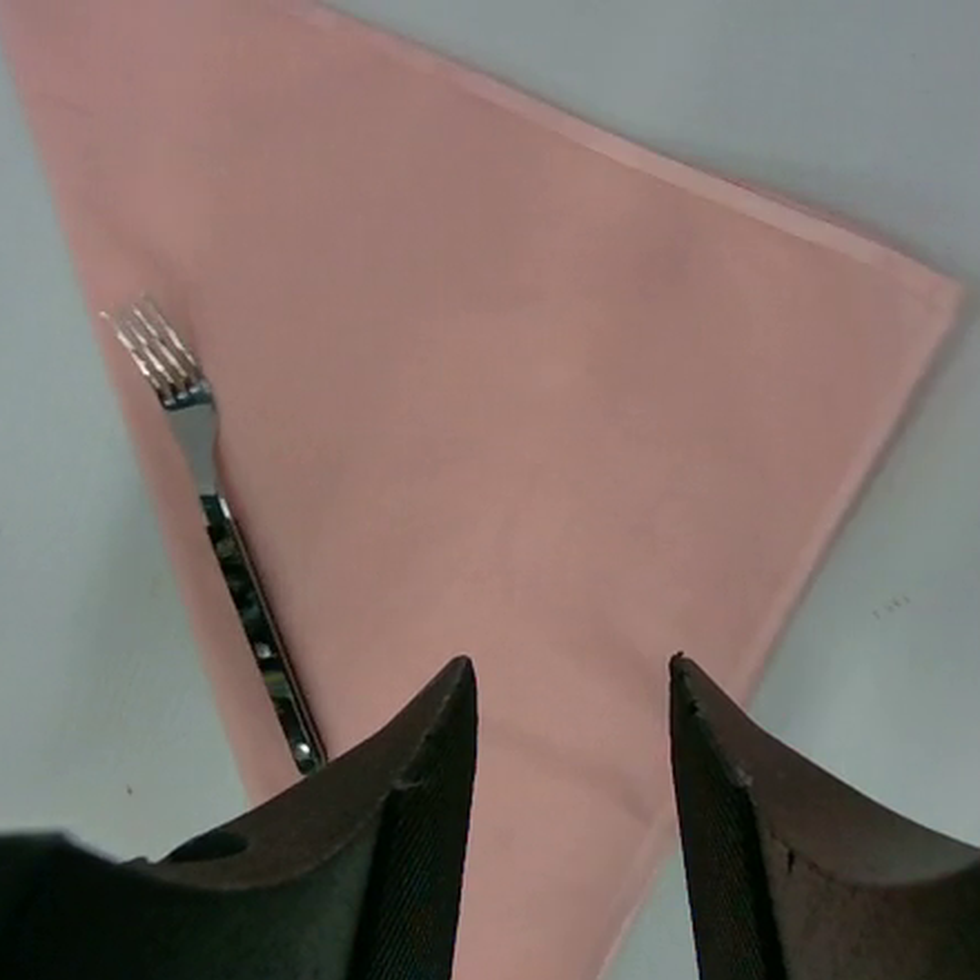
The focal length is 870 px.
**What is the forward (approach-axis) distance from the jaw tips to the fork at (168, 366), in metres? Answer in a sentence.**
For the fingertips to be even with the fork at (168, 366), the arm must advance 0.220 m.

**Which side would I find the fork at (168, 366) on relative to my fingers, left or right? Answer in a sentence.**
The fork at (168, 366) lies to the gripper's left.

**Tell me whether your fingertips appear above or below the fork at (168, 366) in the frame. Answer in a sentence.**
In the frame, the fingertips are below the fork at (168, 366).

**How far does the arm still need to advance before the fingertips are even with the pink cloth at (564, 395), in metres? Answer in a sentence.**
The axial distance from the jaws to the pink cloth at (564, 395) is 0.185 m.

